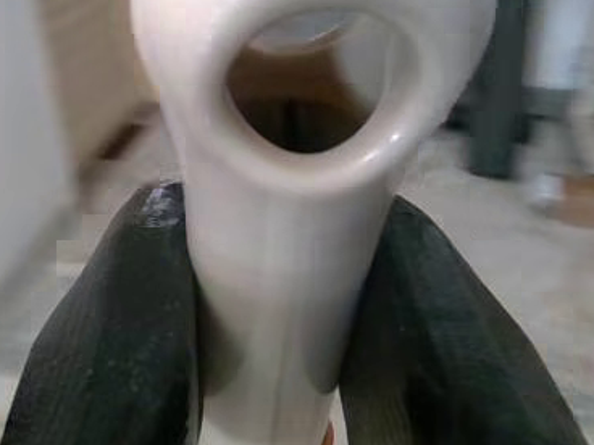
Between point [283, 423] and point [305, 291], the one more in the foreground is point [305, 291].
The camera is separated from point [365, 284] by 7.9 centimetres.
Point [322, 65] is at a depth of 6.6 centimetres.
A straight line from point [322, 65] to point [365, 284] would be 2.7 centimetres long.
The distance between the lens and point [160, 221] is 7.6 centimetres.
